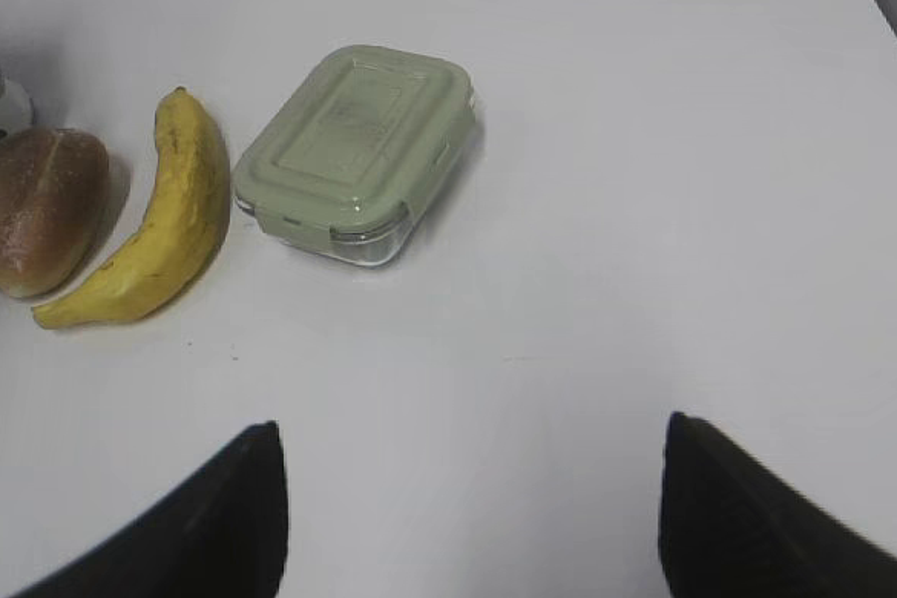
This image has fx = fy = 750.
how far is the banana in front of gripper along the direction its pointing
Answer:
About 305mm
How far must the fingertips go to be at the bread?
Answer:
About 390mm
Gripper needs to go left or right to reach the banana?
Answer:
Left
